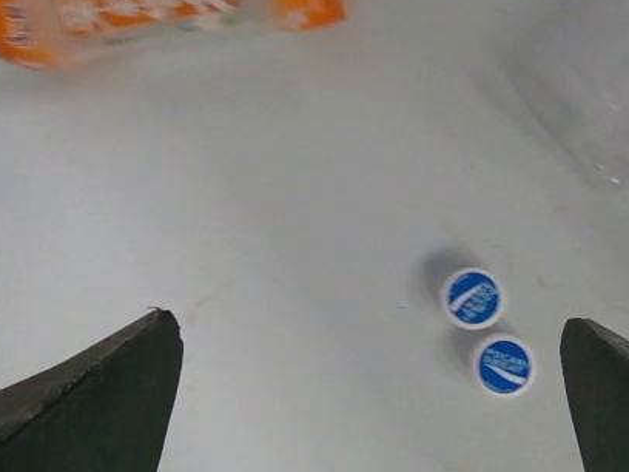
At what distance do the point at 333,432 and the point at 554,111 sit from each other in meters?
0.19

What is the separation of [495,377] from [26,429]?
0.803 ft

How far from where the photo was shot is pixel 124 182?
358mm

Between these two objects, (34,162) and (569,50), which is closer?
(569,50)

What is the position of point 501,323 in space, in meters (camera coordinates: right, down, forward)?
(0.092, 0.042, 0.315)

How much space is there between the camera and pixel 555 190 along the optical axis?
31.8 cm

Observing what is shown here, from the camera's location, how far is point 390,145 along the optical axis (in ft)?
1.10

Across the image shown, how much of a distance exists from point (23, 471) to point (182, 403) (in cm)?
25.7

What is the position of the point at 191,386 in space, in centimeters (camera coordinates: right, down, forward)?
(-6.1, 7.6, 33.8)

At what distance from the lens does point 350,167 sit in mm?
338

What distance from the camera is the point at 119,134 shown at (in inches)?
14.23

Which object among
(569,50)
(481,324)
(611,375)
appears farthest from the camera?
(569,50)

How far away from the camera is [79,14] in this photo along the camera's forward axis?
31.6 cm

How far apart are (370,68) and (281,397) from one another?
172mm

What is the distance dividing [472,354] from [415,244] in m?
0.06

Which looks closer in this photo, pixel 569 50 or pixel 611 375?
pixel 611 375

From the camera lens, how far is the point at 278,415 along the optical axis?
1.079 feet

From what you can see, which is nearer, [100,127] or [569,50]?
[569,50]

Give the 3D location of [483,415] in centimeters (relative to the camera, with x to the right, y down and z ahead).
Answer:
(8.2, 8.7, 31.2)

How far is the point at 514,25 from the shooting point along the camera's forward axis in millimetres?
332

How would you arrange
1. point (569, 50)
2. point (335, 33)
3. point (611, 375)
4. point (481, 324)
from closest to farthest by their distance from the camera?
point (611, 375), point (481, 324), point (569, 50), point (335, 33)

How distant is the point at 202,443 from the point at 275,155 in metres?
0.15

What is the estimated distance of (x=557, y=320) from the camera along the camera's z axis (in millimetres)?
311
